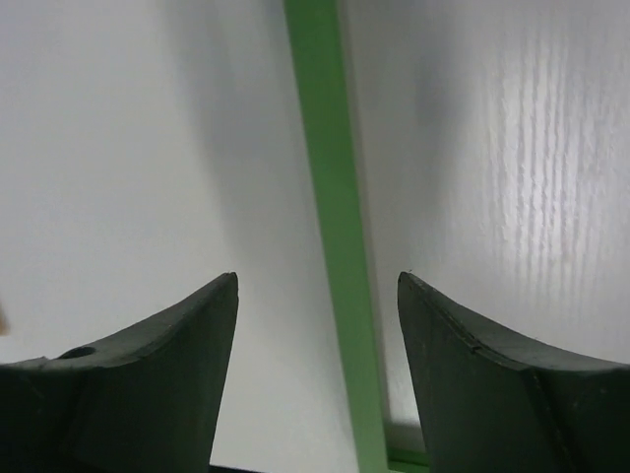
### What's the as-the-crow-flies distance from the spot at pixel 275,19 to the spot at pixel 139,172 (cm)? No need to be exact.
Around 13 centimetres.

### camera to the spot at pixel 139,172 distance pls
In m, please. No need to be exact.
Its depth is about 0.24 metres.

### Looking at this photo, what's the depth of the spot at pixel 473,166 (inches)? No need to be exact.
Depth: 7 inches.

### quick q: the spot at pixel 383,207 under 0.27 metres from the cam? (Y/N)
Y

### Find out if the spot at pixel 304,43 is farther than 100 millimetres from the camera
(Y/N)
Y

